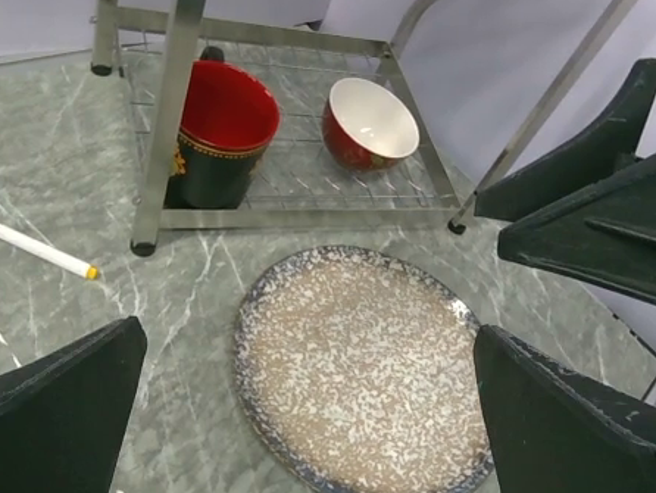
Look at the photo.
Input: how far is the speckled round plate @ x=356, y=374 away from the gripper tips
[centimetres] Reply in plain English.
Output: Distance is 39.3 cm.
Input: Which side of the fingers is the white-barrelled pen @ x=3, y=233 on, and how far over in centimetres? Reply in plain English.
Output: Looks like 28.1 cm left.
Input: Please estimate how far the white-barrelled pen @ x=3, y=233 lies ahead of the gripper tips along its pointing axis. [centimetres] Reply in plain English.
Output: The white-barrelled pen @ x=3, y=233: 25.4 cm.
